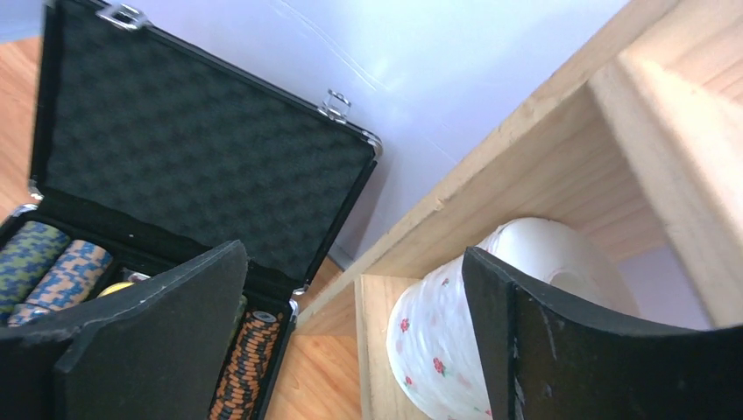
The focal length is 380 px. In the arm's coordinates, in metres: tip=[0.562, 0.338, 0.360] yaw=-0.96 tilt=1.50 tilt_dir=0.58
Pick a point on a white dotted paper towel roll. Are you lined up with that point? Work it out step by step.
White dotted paper towel roll: at (432, 345)
Where the gripper would land if it went straight down: (234, 382)
Offset right in the picture: about 0.081 m
Offset up in the picture: about -0.009 m, after correcting for the viewing angle (in raw pixels, the point is above the landing spot)
Picture right, in the arm's axes = (cos(yaw), sin(yaw)) = (cos(-0.96), sin(-0.96)) = (0.574, -0.819)
Picture up, in the arm's axes = (-sin(yaw), cos(yaw)) = (0.819, 0.574)
Move = offset right * picture right + offset up * picture up = 0.081 * (0.574, -0.819) + (-0.009) * (0.819, 0.574) = (0.039, -0.072) m
Goal = tip + move = (0.562, 0.338) + (0.039, -0.072) = (0.601, 0.266) m
Length of the move = sqrt(0.039^2 + (-0.072)^2) = 0.082 m
Lined up (within 0.02 m)? 0.082 >= 0.02, so no
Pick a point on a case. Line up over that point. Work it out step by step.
Case: at (200, 172)
Where the gripper would land if it went straight down: (234, 382)
Offset right in the picture: about -0.082 m
Offset up in the picture: about 0.174 m
Picture right, in the arm's axes = (cos(yaw), sin(yaw)) = (cos(-0.96), sin(-0.96)) = (0.574, -0.819)
Picture up, in the arm's axes = (-sin(yaw), cos(yaw)) = (0.819, 0.574)
Move = offset right * picture right + offset up * picture up = -0.082 * (0.574, -0.819) + 0.174 * (0.819, 0.574) = (0.095, 0.167) m
Goal = tip + move = (0.562, 0.338) + (0.095, 0.167) = (0.657, 0.505) m
Length of the move = sqrt(0.095^2 + 0.167^2) = 0.192 m
Lined up already (within 0.02 m)? 0.192 >= 0.02, so no
